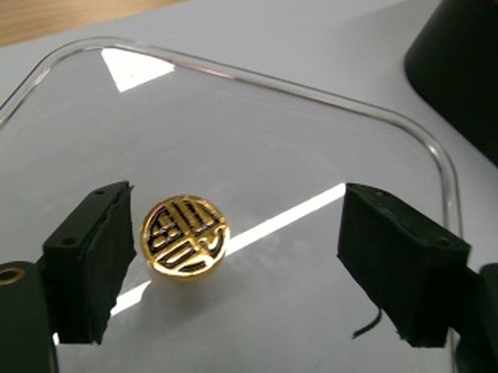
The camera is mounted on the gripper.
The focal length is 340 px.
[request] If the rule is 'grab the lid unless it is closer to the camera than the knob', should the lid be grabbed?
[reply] Yes
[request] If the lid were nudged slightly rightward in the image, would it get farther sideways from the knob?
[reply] Yes
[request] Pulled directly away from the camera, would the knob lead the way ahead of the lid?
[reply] No
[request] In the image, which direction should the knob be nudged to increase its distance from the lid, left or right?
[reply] Left
